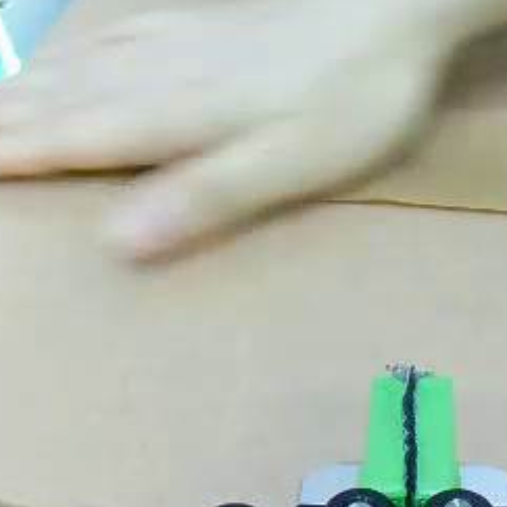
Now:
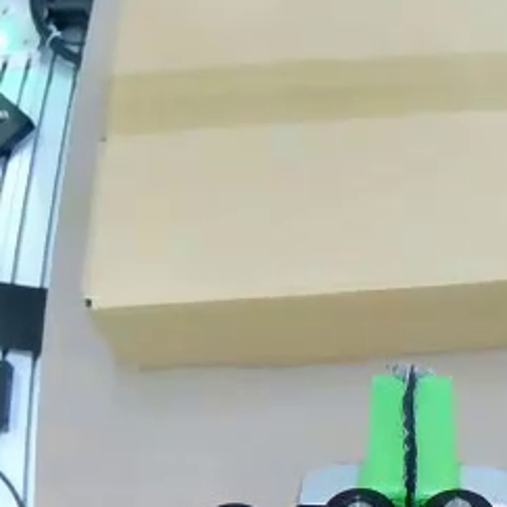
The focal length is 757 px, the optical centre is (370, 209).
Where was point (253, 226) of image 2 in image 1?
[113, 368]
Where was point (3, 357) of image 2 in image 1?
out of view
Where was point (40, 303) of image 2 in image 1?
out of view
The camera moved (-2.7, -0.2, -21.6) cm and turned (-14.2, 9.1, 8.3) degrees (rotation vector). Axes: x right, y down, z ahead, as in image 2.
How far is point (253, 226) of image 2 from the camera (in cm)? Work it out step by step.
Same point in image 1: (113, 368)
Lens distortion: too large to triangulate
Estimated depth ~ 38.6 cm
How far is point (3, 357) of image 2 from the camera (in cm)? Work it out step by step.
Same point in image 1: out of view, so can't triangulate
Estimated depth ~ 59.2 cm
